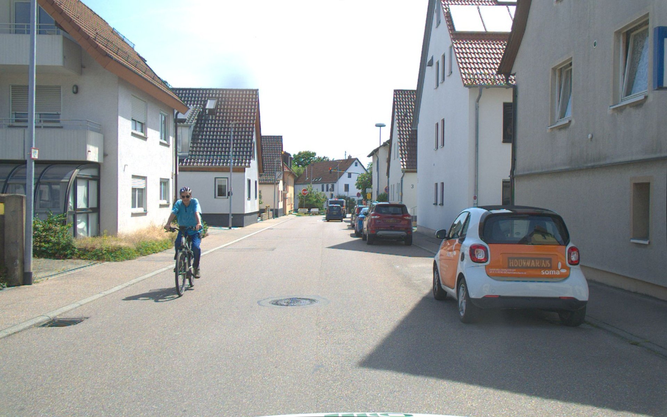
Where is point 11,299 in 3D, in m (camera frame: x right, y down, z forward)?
(-5.19, 1.42, 8.90)

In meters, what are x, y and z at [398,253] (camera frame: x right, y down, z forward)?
(1.96, 1.50, 18.35)

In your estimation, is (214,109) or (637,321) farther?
(214,109)

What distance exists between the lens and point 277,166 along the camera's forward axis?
67477mm

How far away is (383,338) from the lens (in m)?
6.44

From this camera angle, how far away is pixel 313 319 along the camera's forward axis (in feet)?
24.5

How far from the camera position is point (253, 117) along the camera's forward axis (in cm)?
4044

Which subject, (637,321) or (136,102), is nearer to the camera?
(637,321)

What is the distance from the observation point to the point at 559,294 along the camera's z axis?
23.9ft

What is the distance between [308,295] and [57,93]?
1337 centimetres

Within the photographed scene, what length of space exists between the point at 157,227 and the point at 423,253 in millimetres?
9449

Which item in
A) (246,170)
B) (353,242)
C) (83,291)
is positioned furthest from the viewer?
(246,170)

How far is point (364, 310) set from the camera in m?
8.23

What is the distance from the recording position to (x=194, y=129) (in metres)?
39.7

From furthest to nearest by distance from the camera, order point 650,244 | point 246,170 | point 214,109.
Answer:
point 214,109 → point 246,170 → point 650,244

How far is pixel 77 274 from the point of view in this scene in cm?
1206

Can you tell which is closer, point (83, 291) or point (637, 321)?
point (637, 321)

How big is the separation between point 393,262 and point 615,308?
759 centimetres

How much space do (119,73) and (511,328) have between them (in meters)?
14.8

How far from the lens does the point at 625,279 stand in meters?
9.90

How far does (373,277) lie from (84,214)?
33.8ft

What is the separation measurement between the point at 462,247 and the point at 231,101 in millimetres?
35606

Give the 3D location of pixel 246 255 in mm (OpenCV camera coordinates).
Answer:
(-2855, 1486, 17395)
